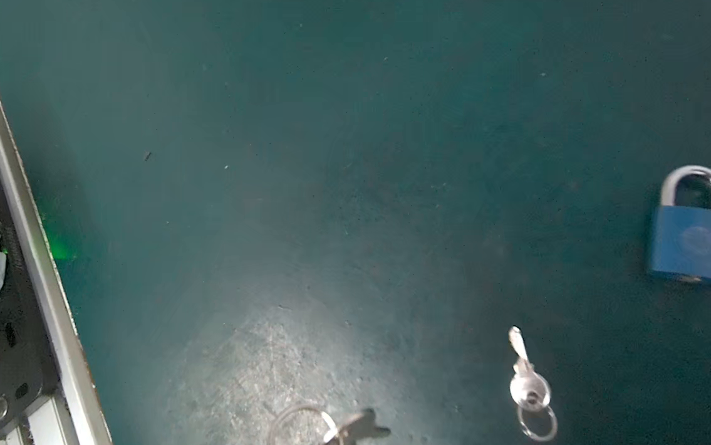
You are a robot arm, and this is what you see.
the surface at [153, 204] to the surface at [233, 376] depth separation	42 mm
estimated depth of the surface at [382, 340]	194 mm
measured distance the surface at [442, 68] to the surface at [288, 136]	86 mm
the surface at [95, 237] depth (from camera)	255 mm
